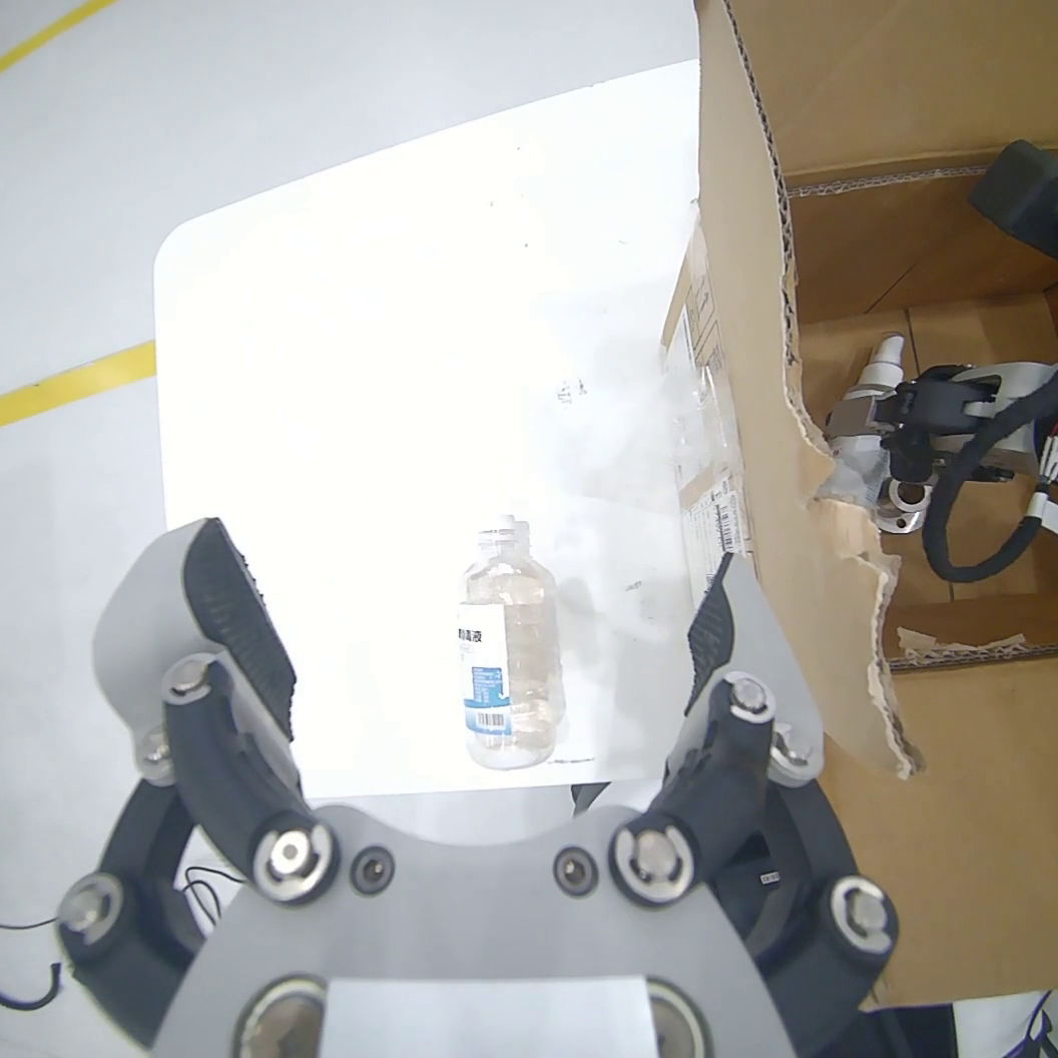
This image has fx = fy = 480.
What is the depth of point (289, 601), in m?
0.442
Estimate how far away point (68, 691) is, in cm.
121.3
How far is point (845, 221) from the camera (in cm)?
24.5
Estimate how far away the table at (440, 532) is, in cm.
44.2
